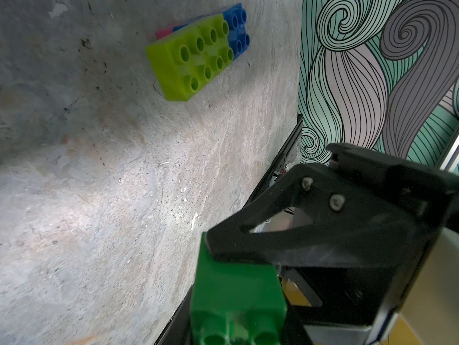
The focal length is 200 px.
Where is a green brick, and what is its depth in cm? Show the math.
Position in the image: (238, 303)
Opposite edges: (192, 291), (286, 308)
Size in the image = sqrt((286 - 192)^2 + (308 - 291)^2) = 96 px
True size: about 3.3 cm
Depth = focal length * true size / size in the image = 200 * 3.3 / 96 = 6.9 cm
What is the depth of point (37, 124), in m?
0.111
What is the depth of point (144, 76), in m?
0.160
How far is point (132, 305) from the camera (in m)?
0.194
